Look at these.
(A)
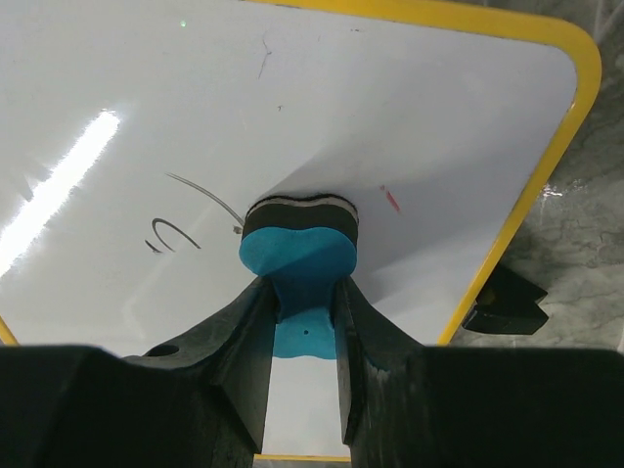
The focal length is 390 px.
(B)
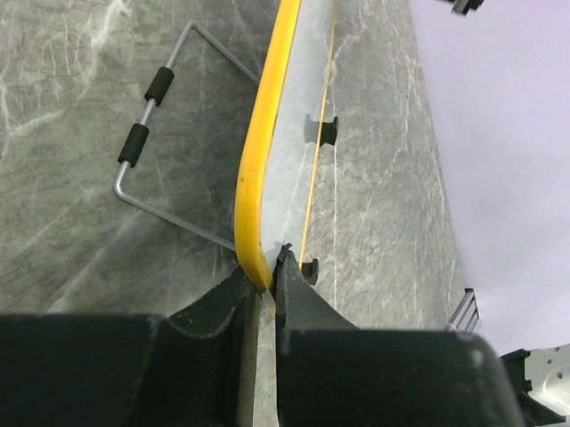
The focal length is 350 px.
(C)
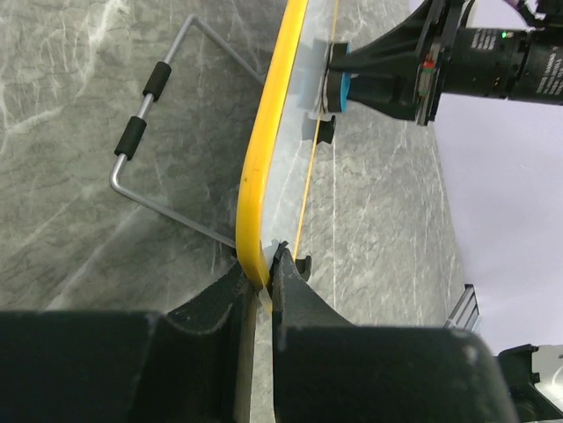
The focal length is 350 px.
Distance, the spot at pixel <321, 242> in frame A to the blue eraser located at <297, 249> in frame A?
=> I'd say 0.8 centimetres.
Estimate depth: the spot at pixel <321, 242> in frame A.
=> It's 12.0 centimetres away.
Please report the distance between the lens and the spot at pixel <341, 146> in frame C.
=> Close to 40.9 centimetres.
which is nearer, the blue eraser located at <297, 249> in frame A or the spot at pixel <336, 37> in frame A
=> The spot at pixel <336, 37> in frame A is in front.
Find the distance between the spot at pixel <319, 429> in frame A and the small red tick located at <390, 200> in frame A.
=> approx 18.3 centimetres
